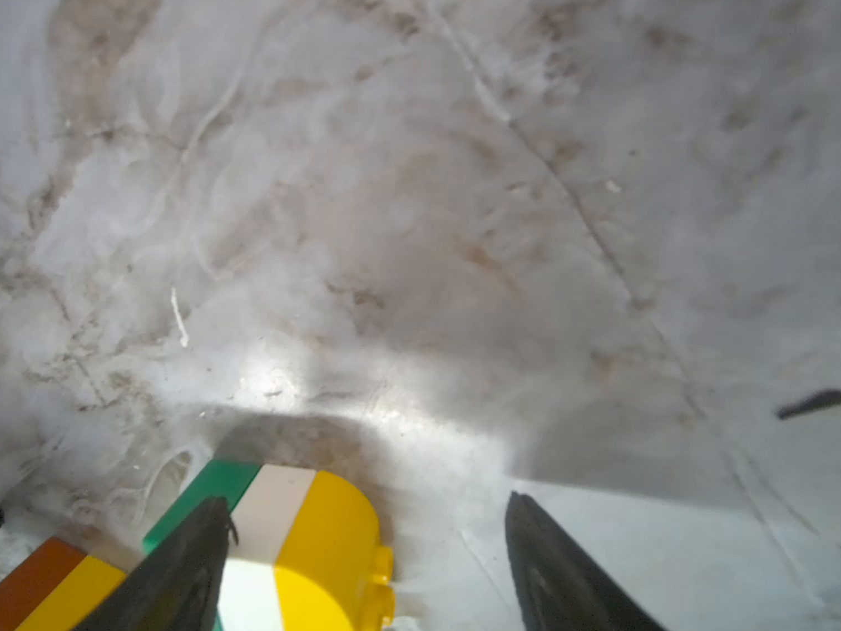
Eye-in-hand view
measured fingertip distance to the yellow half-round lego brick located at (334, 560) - 16 millimetres.
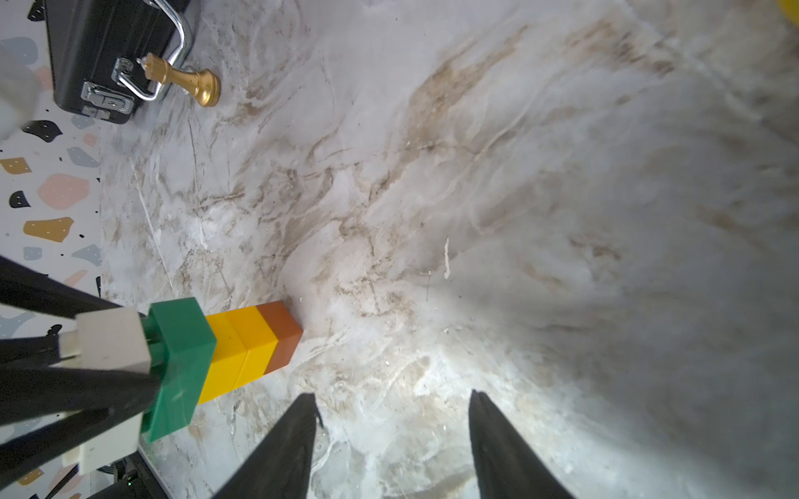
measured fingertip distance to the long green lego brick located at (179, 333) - 109 millimetres.
